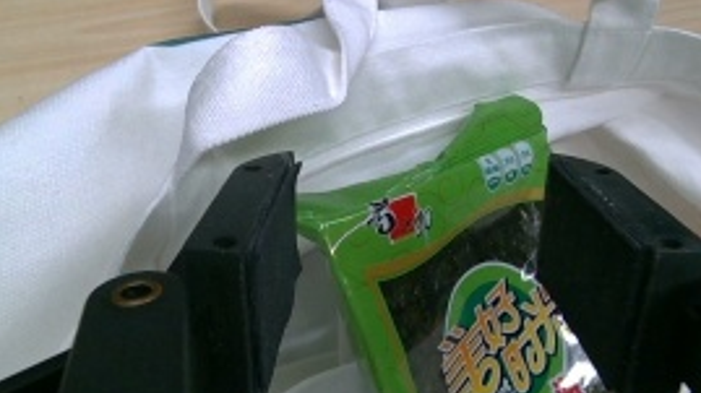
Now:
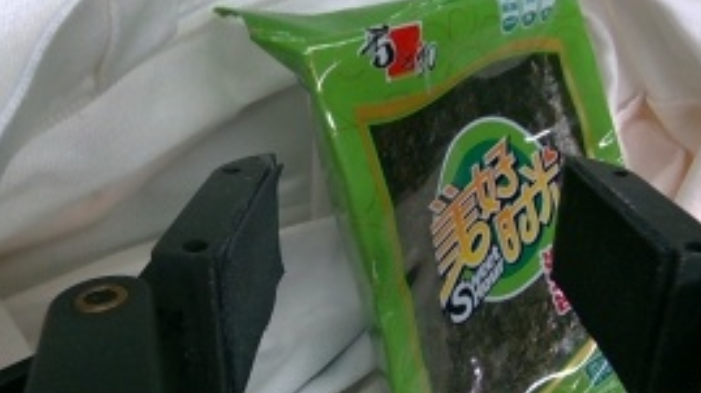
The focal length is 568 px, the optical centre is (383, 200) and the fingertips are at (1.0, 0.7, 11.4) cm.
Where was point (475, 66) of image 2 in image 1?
[468, 220]
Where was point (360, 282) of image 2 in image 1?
out of view
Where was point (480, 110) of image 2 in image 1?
[477, 257]
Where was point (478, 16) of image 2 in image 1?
[464, 181]
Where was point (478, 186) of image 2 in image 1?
[482, 324]
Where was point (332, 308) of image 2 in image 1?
out of view
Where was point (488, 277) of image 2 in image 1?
out of view
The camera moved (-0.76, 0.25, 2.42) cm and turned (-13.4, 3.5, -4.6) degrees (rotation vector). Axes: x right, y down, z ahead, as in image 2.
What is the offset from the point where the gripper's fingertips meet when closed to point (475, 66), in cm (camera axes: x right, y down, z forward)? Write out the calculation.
Same point in image 1: (468, 220)
Lens distortion: small
Corrected for the turn = (468, 220) rotated by (13.4, -3.5, 4.6) degrees = (437, 92)
Shift in x = 437 − 475 = -38 px
Pixels from centre = 437 − 383 = 54 px
Depth = (focal length × move right − pixels from centre × move ahead) ÷ shift = (568 × (-0.76) − 54 × 2.42) ÷ (-38) = (-431.68 − 130.68) ÷ (-38) = -562.36 ÷ (-38) = 14.8 cm
Right of the camera = (x − centre x) × depth ÷ focal length = (475 − 383) × 14.8 ÷ 568 = 2.4 cm
Down from the camera = (y − centre y) × depth ÷ focal length = (66 − 200) × 14.8 ÷ 568 = -3.5 cm
From the fingertips = (right, down, depth) − fingertips = (2.4, -3.5, 14.8) − (1.0, 0.7, 11.4) = (1.4, -4.2, 3.4) cm
Between the fingers? no
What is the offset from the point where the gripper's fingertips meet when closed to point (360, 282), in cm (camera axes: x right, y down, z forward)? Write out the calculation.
Same point in image 1: out of view, so can't triangulate
Estimated depth ≈ 13.5 cm
Right of the camera = (x − centre x) × depth ÷ focal length = (360 − 383) × 13.5 ÷ 568 = -0.5 cm
Down from the camera = (y − centre y) × depth ÷ focal length = (282 − 200) × 13.5 ÷ 568 = 1.9 cm
From the fingertips = (right, down, depth) − fingertips = (-0.5, 1.9, 13.5) − (1.0, 0.7, 11.4) = (-1.5, 1.2, 2.1) cm
Between the fingers? no
